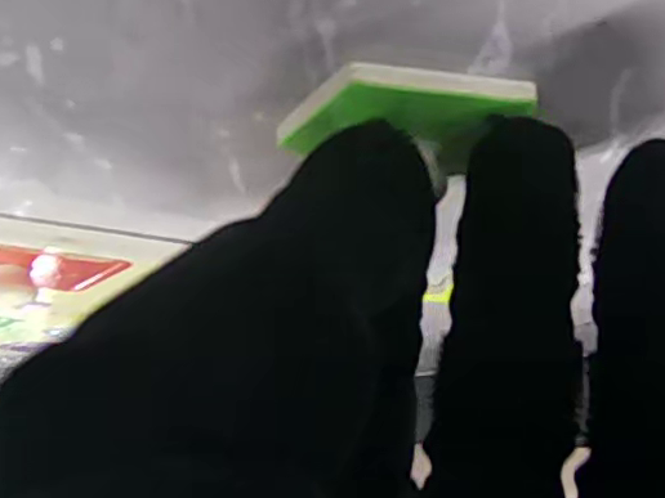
Question: In terms of distance from the camera, does pixel [383, 53] exceed pixel [34, 147]? Yes or no?
Answer: No.

Question: Would you say pixel [392, 84] is behind pixel [54, 246], depth-wise, from the camera's view? Yes or no?
Answer: No.

Question: How far apart are pixel [518, 85] and pixel [538, 149] in real space, point to point? Reply in plain English.
Answer: ~0.5 inches

Question: Next, the distance between pixel [392, 84] and pixel [383, 53]. Reply in plain English.
Answer: About 0.2 inches.

Question: depth of pixel [518, 85]
Reply in plain English.
Answer: About 4.1 inches.

